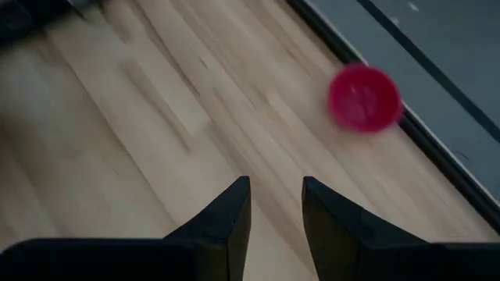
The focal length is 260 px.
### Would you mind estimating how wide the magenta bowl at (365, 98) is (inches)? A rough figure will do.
Maybe 5 inches.

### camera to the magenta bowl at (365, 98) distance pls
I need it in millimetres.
415 millimetres, roughly.

